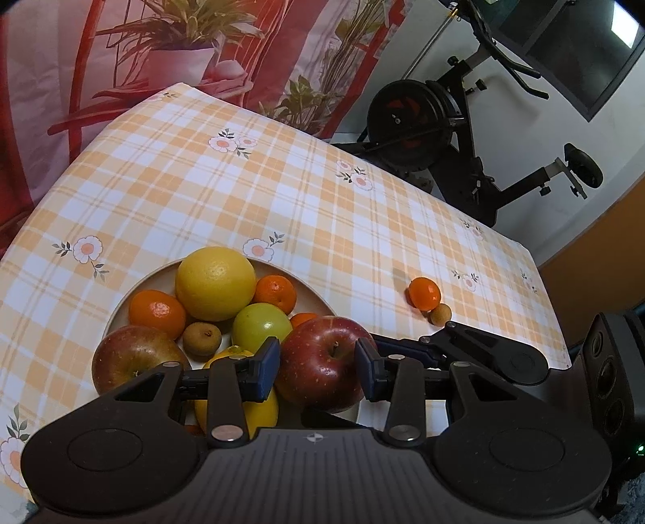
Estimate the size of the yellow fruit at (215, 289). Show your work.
Real span ~ 5.3 cm
Opposite edges: (215, 246), (215, 321)
Apparent span = 321 - 246 = 75 px
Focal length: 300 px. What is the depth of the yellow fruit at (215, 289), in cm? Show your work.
Depth = focal length * real span / apparent span = 300 * 5.3 / 75 = 21.2 cm
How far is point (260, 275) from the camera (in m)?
0.25
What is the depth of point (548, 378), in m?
0.14
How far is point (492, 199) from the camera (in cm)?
110.1
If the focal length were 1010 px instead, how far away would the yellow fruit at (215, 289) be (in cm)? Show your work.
Depth = focal length * real span / apparent span = 1010 * 5.3 / 75 = 71.4 cm
